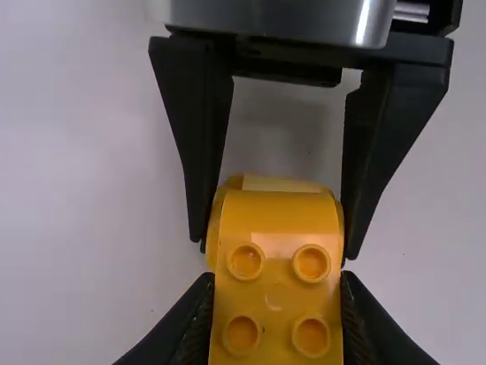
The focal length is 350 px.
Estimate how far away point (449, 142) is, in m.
0.197
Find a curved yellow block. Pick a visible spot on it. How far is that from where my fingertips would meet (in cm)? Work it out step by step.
Where the fingertips would meet: pixel (273, 292), depth ≈ 9.5 cm
Curved yellow block: pixel (281, 298), depth ≈ 8.8 cm
Ahead = object depth − fingertip depth = 8.8 − 9.5 = -0.7 cm
Right of the fingertips ≈ 0.2 cm
Down from the fingertips ≈ -0.1 cm
Distance = √(ahead² + right² + down²) = √((-0.7)² + 0.2² + (-0.1)²) = 0.7 cm
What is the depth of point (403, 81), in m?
0.109
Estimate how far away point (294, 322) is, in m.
0.086
